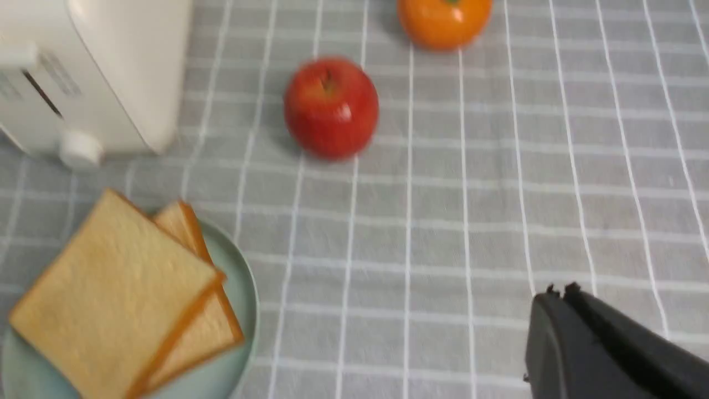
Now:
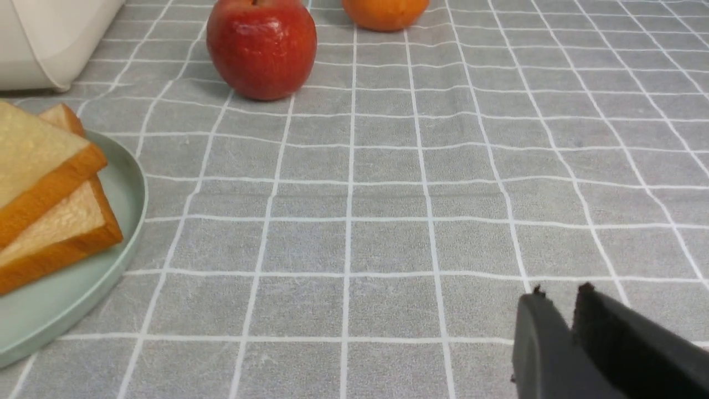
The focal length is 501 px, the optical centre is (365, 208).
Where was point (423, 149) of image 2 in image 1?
[469, 231]
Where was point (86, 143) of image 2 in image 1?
[213, 270]
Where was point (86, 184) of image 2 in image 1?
[214, 296]
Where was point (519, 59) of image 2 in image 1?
[568, 100]
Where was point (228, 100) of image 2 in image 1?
[302, 158]
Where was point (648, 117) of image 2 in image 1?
[676, 190]
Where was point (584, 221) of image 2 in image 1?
hidden
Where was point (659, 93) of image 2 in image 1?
[694, 153]
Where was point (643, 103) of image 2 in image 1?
[675, 169]
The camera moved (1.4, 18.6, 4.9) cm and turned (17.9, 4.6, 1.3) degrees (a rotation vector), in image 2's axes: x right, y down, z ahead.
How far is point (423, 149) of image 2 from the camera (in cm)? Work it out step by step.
In image 1: (469, 231)
Lens distortion: small
Corrected for the turn = (469, 231) rotated by (-17.9, -4.6, -1.3) degrees = (435, 392)
Disparity in y = 392 - 149 = 243 px
Pixels from centre = 392 - 208 = 184 px
Depth = (focal length * move down - pixels from centre * move ahead) / disparity = (501 * 18.6 - 184 * 4.9) / 243 = (9318.6 - 901.6) / 243 = 8417 / 243 = 34.6 cm
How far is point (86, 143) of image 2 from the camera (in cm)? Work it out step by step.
In image 1: (213, 270)
Lens distortion: small
Corrected for the turn = (213, 270) rotated by (-17.9, -4.6, -1.3) degrees = (154, 450)
Disparity in y = 450 - 143 = 307 px
Pixels from centre = 450 - 208 = 242 px
Depth = (focal length * move down - pixels from centre * move ahead) / disparity = (501 * 18.6 - 242 * 4.9) / 307 = (9318.6 - 1185.8) / 307 = 8132.8 / 307 = 26.5 cm
